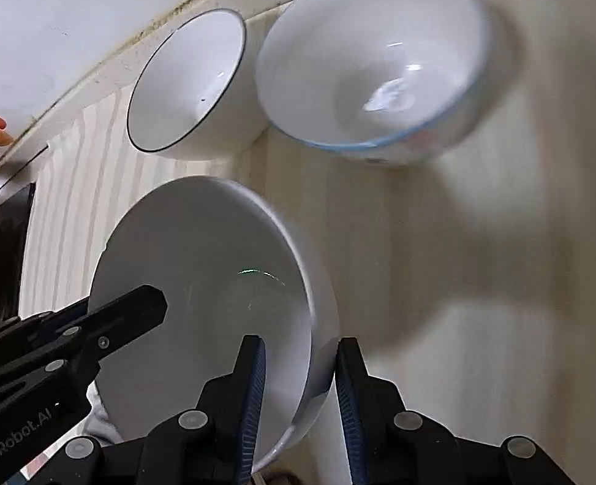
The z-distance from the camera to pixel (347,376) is 0.097 m.
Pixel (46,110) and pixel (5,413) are 0.500 m apart.
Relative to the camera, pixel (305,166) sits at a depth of 0.223 m.
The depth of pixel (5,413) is 0.074 m.
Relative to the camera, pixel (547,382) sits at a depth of 0.133 m.
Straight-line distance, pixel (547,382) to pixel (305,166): 0.176 m.
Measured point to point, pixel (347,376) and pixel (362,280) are 0.098 m apart.
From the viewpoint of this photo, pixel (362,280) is 0.191 m away.
